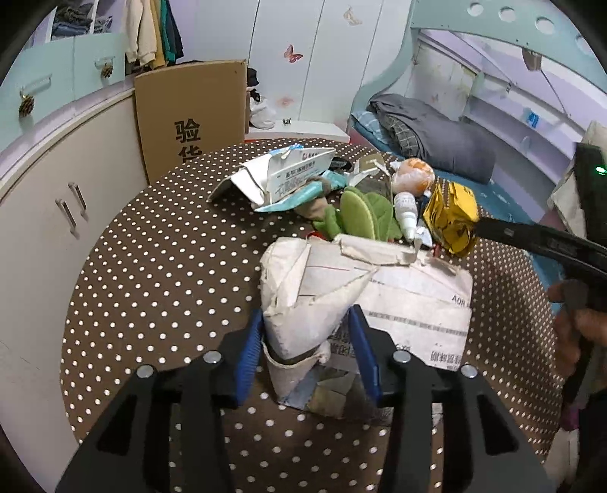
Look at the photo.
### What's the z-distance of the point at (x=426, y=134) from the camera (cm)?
106.3 cm

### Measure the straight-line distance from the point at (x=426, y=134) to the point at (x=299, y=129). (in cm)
77.0 cm

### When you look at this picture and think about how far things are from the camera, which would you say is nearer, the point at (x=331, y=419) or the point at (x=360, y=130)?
the point at (x=331, y=419)

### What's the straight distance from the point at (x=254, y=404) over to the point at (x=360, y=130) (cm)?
168.8 cm

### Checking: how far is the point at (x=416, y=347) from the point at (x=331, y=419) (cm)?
6.2 cm

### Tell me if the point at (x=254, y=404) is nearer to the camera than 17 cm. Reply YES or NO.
YES

